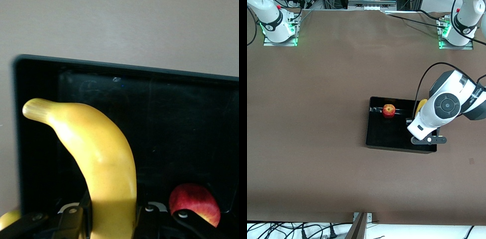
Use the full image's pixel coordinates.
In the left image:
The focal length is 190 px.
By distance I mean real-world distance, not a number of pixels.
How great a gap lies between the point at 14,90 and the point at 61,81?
10.1 cm

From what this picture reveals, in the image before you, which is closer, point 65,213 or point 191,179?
point 65,213

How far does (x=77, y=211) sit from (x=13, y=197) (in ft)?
0.924

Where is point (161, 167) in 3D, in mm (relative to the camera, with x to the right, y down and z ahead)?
(68, 79, 312)

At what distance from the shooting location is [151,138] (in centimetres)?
30.0

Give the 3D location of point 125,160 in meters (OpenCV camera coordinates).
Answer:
(0.004, 0.028, 0.130)

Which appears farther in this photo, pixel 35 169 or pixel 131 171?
pixel 35 169

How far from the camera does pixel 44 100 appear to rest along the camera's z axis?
0.153 m

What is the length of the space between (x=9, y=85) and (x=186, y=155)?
0.288 m

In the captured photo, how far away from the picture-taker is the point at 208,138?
297 mm

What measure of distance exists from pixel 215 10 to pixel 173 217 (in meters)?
0.266

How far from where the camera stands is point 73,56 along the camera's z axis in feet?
0.896

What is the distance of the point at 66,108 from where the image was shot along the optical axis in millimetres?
141

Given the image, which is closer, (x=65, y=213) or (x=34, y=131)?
(x=65, y=213)

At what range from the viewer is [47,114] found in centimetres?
14.3

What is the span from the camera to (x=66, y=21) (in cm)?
26.2

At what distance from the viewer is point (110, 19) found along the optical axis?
259 millimetres
